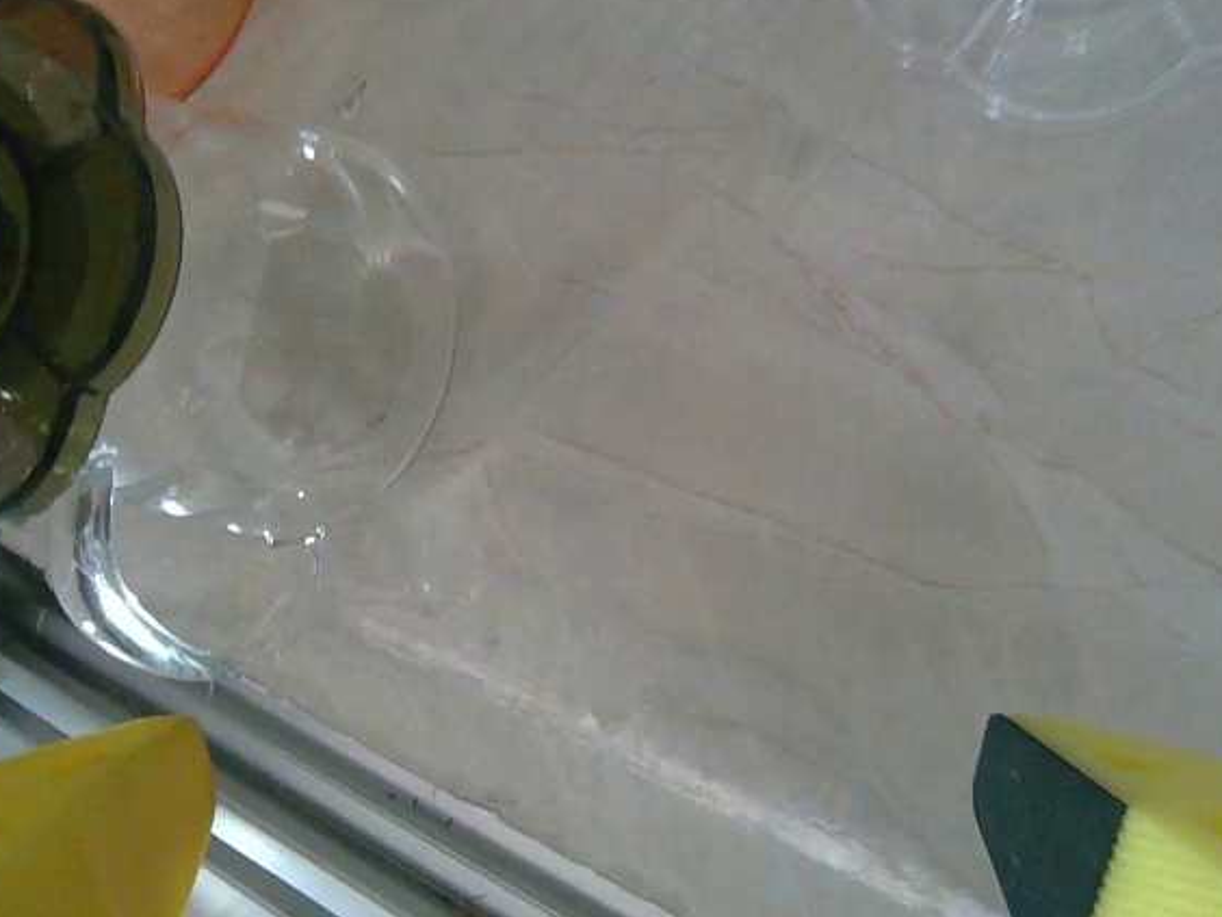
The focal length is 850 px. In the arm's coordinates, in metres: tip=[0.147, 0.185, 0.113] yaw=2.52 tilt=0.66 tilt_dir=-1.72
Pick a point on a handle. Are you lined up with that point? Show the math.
Handle: at (107, 599)
Where the gripper would land, going straight down: (750, 645)
Gap right in the image ~ -0.197 m
Gap up in the image ~ 0.008 m
Image right, in the arm's axes = (cos(yaw), sin(yaw)) = (cos(2.52), sin(2.52)) = (-0.813, 0.582)
Image up, in the arm's axes = (-sin(yaw), cos(yaw)) = (-0.582, -0.813)
Move = gap right * image right + gap up * image up = -0.197 * (-0.813, 0.582) + 0.008 * (-0.582, -0.813) = (0.156, -0.121) m
Target = tip + move = (0.147, 0.185) + (0.156, -0.121) = (0.303, 0.064) m
Distance to move = sqrt(0.156**2 + (-0.121)**2) = 0.197 m
Lined up (within 0.02 m)? 0.197 >= 0.02, so no
